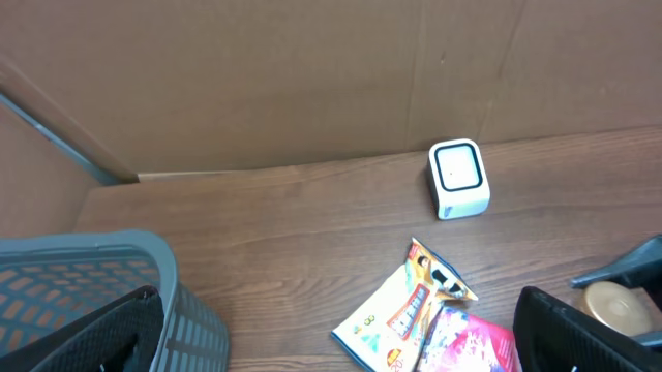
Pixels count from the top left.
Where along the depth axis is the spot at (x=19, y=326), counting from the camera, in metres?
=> 0.443 metres.
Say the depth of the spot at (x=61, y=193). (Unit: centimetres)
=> 75.0 centimetres.
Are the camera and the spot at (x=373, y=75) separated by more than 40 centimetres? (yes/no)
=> Yes.
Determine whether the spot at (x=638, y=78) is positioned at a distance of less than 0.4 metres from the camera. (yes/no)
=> No.
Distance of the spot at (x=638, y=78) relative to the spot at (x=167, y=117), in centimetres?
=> 85.5 centimetres.
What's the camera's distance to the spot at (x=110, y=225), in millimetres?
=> 728 millimetres.
